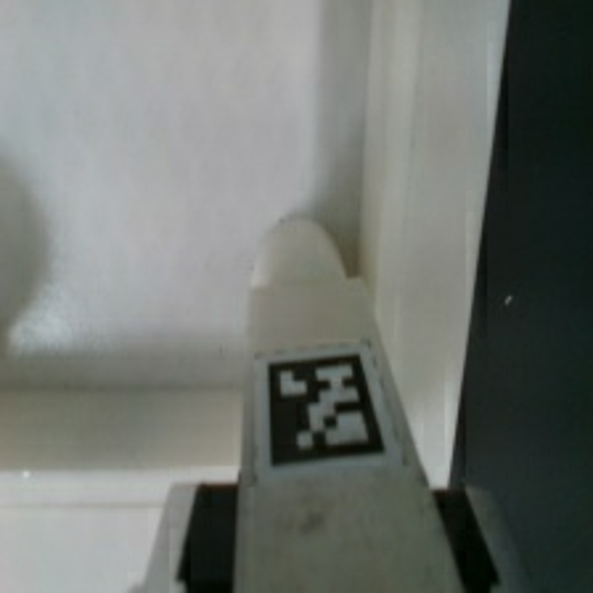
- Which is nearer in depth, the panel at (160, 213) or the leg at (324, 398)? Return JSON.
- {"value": "leg"}
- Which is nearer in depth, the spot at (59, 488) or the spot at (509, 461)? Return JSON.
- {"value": "spot at (59, 488)"}
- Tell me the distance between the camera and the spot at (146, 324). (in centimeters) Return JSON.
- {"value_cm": 13.6}
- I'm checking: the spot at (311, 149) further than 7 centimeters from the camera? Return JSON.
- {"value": true}
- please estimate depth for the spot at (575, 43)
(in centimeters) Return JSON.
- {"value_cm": 13.0}
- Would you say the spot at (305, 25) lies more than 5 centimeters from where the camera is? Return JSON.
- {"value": true}
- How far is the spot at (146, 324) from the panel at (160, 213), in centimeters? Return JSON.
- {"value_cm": 2.2}
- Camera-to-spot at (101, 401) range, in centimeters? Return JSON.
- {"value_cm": 13.7}
